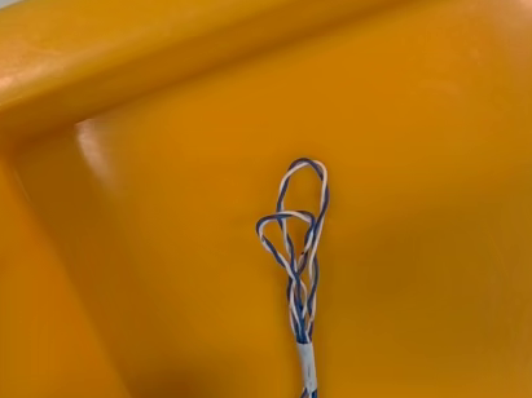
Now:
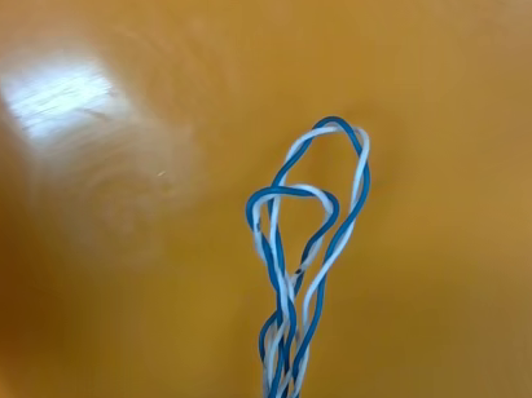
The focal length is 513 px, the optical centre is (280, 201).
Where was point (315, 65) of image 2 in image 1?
[337, 166]
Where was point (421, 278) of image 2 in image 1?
[401, 293]
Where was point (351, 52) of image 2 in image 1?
[359, 159]
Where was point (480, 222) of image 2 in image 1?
[437, 259]
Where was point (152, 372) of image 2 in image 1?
[226, 361]
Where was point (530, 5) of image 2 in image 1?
[462, 133]
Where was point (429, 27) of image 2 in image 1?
[405, 145]
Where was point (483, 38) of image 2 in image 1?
[436, 151]
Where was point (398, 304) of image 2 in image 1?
[387, 310]
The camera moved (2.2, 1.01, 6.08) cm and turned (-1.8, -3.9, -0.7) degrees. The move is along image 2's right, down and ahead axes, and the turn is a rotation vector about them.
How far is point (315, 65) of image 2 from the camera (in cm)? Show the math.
Same point in image 1: (337, 166)
Lens distortion: small
With the camera's turn undone = (337, 166) rotated by (1.8, 3.9, 0.7) degrees = (373, 150)
Disparity in y = 150 − 65 = 85 px
Pixels from centre = 150 − 201 = -51 px
Depth = (focal length × move down − pixels from centre × move ahead) / disparity = (513 × 1.01 − (-51) × 6.08) / 85 = (518.13 − (-310.08)) / 85 = 828.21 / 85 = 9.7 cm
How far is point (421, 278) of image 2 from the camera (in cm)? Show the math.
Same point in image 1: (401, 293)
Lens distortion: small
With the camera's turn undone = (401, 293) rotated by (1.8, 3.9, 0.7) degrees = (437, 280)
Disparity in x = 437 − 421 = 16 px
Pixels from centre = 437 − 280 = 157 px
Depth = (focal length × move right − pixels from centre × move ahead) / disparity = (513 × 2.2 − 157 × 6.08) / 16 = (1128.6 − 954.56) / 16 = 174.04 / 16 = 10.9 cm
